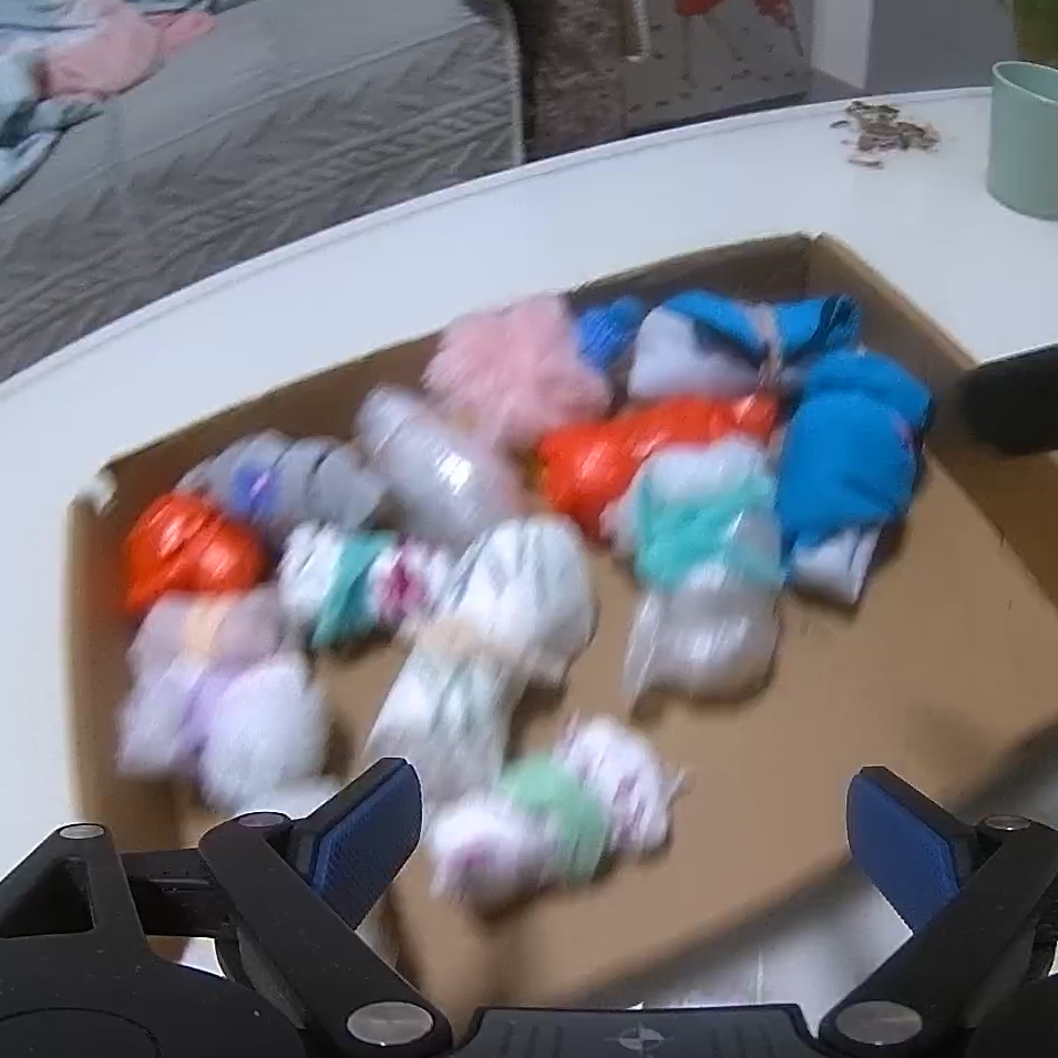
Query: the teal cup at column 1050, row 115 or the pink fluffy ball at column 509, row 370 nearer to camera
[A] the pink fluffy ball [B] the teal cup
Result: A
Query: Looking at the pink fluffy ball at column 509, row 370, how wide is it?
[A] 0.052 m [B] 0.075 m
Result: A
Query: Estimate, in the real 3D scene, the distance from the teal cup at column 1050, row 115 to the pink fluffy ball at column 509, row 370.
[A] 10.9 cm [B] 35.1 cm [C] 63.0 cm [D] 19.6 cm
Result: B
